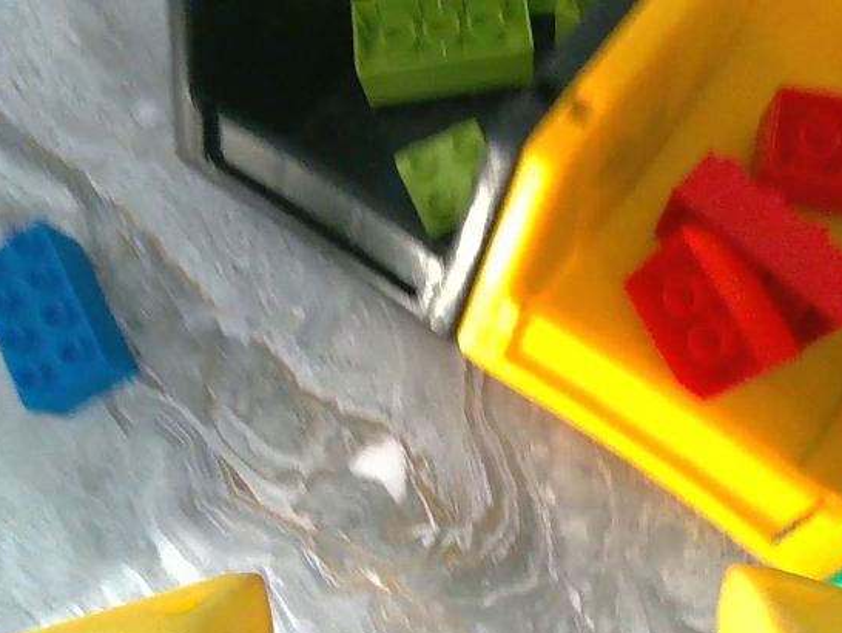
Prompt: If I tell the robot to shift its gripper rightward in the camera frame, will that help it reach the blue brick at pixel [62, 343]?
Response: No.

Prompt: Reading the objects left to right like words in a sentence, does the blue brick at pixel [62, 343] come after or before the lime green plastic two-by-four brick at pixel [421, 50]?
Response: Before.

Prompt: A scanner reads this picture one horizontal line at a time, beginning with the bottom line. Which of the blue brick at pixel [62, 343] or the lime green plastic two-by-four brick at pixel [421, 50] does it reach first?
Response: The blue brick.

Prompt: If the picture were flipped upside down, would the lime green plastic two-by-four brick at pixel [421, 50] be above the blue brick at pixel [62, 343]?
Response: No.

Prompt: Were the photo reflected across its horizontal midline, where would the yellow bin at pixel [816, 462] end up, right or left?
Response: Right.

